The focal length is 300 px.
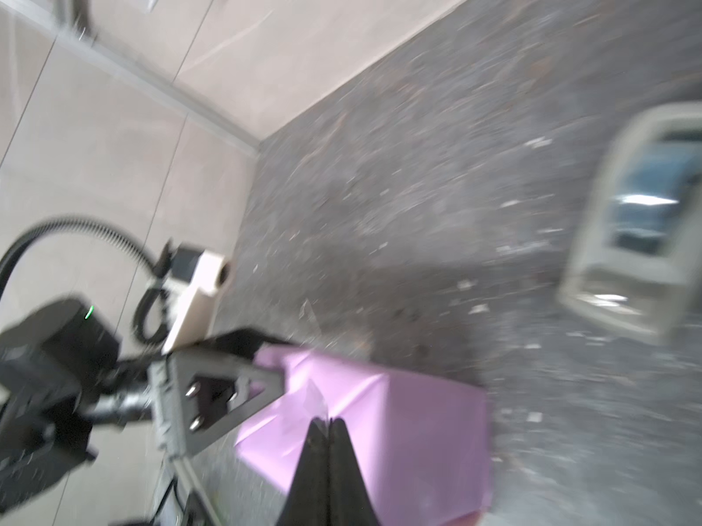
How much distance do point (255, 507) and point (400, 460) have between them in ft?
1.18

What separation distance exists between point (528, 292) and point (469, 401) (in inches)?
3.61

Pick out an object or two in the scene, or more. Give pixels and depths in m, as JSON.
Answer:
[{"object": "grey-white tape dispenser", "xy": [656, 218], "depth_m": 0.160}, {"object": "paper", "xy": [406, 419], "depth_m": 0.157}]

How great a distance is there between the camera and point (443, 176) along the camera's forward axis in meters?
0.32

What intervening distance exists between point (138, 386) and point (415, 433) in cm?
23.1

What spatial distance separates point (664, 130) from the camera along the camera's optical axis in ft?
0.56

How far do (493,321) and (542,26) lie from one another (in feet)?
0.87

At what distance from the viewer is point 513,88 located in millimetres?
294

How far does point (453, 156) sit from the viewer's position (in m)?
0.32

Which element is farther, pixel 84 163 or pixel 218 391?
pixel 84 163

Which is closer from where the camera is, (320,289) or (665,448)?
(665,448)

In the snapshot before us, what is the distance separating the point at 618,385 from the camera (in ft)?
0.63

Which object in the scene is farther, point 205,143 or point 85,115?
point 205,143

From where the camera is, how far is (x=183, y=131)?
70.2cm

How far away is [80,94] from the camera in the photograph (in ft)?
1.86

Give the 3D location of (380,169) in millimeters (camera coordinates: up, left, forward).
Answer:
(118, -37, 401)

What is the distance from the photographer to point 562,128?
254 millimetres

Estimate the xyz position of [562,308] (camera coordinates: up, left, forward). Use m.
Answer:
(-0.030, -0.149, 0.221)
